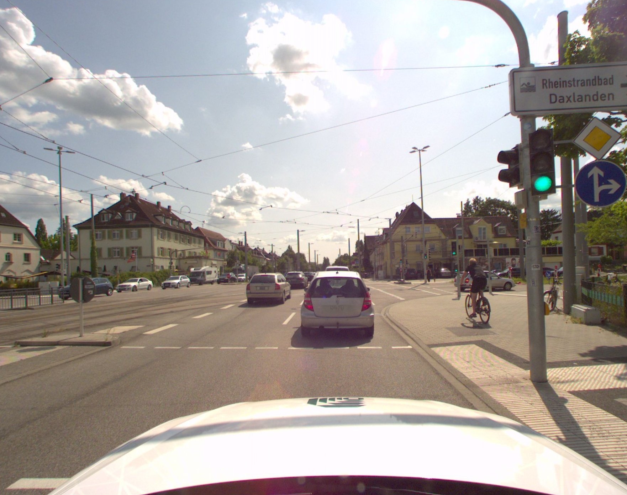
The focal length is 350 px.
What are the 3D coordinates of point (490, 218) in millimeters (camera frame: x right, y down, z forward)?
(30399, -4732, 57968)

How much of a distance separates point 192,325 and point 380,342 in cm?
557

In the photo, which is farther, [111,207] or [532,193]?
[111,207]

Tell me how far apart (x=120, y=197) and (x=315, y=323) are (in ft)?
223

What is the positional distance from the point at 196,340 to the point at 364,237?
72009 mm

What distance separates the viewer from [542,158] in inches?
170

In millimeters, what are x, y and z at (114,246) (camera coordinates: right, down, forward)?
(-33033, -16, 59601)

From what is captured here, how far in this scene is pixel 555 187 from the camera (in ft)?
14.6

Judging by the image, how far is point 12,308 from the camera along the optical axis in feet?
53.4

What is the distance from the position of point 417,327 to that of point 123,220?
204 feet

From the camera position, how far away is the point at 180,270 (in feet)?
201

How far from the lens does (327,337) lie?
7995 millimetres

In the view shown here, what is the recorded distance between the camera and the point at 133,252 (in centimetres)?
5217

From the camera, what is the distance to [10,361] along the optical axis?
6.09 metres

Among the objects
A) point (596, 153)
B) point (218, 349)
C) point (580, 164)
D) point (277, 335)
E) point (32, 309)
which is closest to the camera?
point (596, 153)

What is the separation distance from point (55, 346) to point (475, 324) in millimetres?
9693

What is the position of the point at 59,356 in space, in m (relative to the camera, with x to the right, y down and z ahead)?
(-4.62, 1.98, 6.45)

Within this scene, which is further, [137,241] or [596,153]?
[137,241]

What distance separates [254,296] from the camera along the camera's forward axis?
1524 cm

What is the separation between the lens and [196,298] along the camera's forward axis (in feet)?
69.8

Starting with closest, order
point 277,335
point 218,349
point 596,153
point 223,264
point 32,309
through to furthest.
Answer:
point 596,153, point 218,349, point 277,335, point 32,309, point 223,264

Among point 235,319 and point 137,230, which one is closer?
point 235,319

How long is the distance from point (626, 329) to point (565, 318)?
2248 millimetres
